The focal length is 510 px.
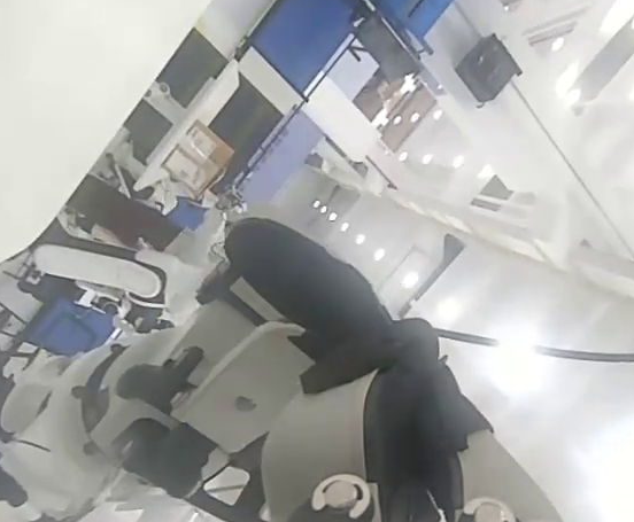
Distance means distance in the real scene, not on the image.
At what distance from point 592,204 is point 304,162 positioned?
3.726 m

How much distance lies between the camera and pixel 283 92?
6.195 m

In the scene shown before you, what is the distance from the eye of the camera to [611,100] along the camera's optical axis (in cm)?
588.4

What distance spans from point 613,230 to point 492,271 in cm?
160.3

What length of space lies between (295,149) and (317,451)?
6.837m

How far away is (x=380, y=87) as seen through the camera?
6493 mm

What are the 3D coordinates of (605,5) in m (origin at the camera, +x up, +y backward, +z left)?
(2.586, -5.613, -3.045)

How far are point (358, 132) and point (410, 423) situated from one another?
6.802 meters

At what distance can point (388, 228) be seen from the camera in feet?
25.197

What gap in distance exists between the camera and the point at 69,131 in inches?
22.12

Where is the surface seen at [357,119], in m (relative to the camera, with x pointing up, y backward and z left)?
(1.556, -6.668, -0.572)

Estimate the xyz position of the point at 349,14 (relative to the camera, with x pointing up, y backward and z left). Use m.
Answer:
(2.258, -5.736, -0.422)

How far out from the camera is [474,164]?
677.1 cm

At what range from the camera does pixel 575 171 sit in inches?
218.98

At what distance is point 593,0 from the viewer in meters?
5.682

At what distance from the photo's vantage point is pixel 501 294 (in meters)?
6.245

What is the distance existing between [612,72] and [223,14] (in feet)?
13.684
